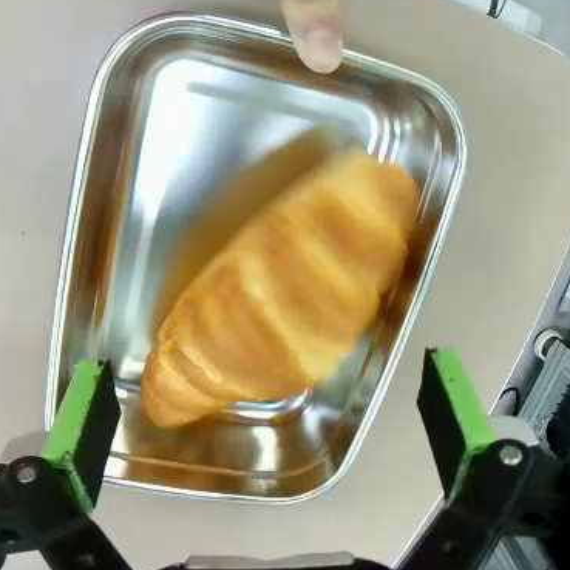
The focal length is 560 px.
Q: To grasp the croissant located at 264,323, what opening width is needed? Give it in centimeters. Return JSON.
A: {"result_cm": 5.8}
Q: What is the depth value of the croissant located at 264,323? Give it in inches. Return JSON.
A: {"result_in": 7.3}
